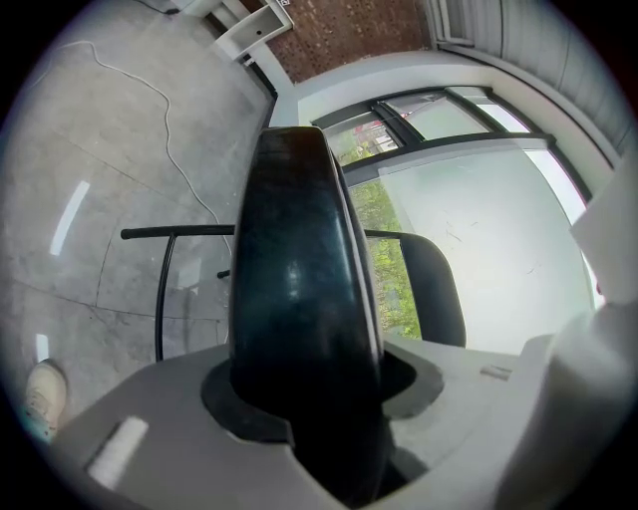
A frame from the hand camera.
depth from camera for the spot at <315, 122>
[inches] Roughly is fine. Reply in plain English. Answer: The depth of the spot at <315, 122> is 47in.
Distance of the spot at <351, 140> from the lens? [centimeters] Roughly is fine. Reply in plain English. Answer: The z-distance from the camera to the spot at <351, 140> is 119cm.
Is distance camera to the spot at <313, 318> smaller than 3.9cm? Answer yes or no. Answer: No.
